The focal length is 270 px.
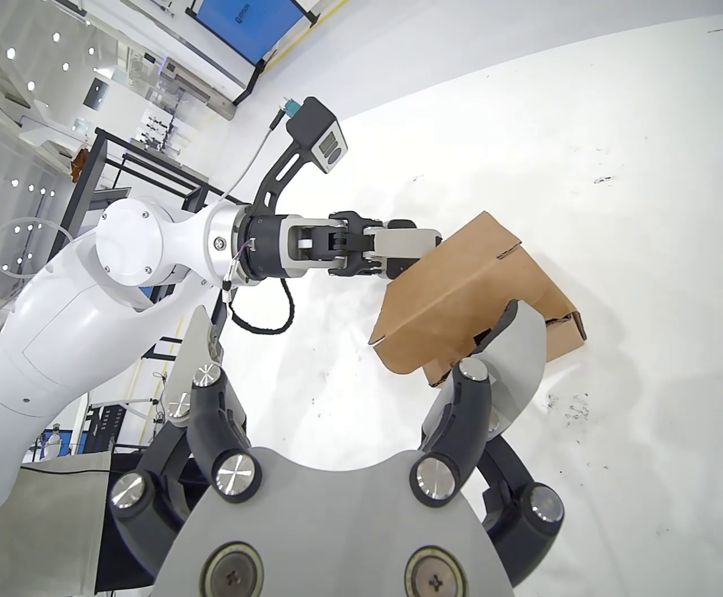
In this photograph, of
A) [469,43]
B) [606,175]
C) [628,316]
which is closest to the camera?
[628,316]

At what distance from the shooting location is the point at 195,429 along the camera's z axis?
0.072 metres

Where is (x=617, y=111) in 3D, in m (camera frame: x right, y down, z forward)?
(0.216, -0.141, 0.186)

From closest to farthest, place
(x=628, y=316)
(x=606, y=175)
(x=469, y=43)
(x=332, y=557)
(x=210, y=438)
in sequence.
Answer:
(x=332, y=557)
(x=210, y=438)
(x=628, y=316)
(x=606, y=175)
(x=469, y=43)

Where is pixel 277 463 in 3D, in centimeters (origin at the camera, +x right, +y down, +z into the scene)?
(-1.5, 4.0, 6.2)

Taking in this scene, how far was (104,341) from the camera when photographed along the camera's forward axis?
0.734ft

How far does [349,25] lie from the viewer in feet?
6.775

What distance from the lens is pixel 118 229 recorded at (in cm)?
21.9

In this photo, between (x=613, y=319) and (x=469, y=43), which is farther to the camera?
(x=469, y=43)

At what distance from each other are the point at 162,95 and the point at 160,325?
14.441 feet

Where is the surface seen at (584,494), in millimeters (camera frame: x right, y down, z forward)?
(149, 125, 149)

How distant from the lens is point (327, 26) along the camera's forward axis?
2.358m

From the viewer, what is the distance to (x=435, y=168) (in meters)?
0.303

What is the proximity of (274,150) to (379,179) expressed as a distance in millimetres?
2206

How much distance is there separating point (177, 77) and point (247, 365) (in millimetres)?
3835

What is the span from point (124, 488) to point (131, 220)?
0.220 meters

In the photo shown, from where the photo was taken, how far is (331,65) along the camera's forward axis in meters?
2.066

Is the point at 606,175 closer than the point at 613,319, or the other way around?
the point at 613,319

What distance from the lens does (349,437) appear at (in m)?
0.287

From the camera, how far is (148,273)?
0.221 m

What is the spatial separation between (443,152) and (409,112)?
0.105 m

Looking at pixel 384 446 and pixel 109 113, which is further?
pixel 109 113

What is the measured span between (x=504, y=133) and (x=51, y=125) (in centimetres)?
528.3
